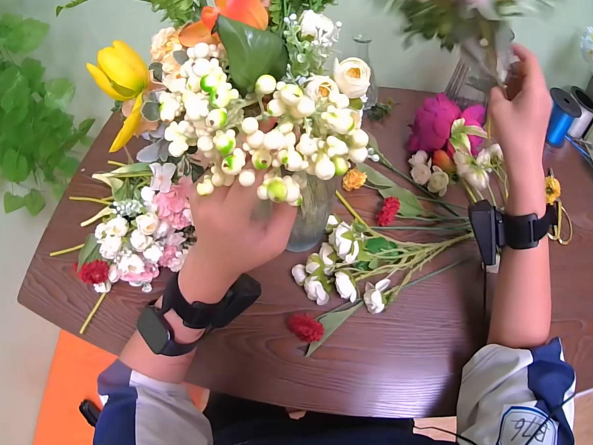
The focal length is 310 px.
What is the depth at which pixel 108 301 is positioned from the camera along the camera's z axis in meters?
0.414

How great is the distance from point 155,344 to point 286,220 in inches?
7.25

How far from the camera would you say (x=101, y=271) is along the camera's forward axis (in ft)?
1.160

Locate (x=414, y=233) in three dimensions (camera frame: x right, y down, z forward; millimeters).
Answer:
(174, 17, 436)

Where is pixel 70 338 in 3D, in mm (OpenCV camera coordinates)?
(-668, 374, 723)

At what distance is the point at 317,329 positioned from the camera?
352 mm

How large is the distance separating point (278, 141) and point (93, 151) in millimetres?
640

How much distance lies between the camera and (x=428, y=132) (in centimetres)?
45.2

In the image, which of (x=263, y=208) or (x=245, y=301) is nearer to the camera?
(x=263, y=208)

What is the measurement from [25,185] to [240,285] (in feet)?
2.171

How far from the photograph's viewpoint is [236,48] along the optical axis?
142mm

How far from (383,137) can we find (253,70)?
0.432 meters

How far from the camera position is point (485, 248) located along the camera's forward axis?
303mm

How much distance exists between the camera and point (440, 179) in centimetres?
43.6

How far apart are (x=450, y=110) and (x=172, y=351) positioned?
0.525 m

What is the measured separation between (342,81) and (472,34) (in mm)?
201

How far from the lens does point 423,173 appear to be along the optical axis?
1.477 ft

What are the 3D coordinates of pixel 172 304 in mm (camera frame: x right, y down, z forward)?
(-115, 79, 271)

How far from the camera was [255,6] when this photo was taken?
152 millimetres
